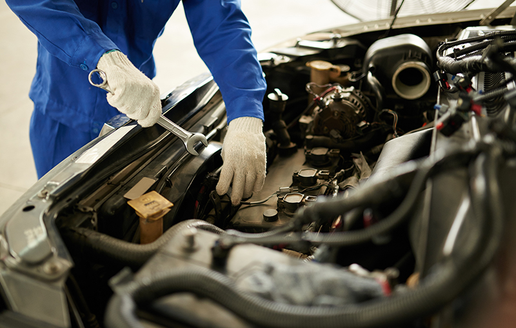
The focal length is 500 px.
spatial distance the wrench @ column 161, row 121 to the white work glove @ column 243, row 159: 15.7 centimeters
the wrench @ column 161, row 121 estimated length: 23.7 centimeters
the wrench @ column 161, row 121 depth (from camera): 86.9 centimeters
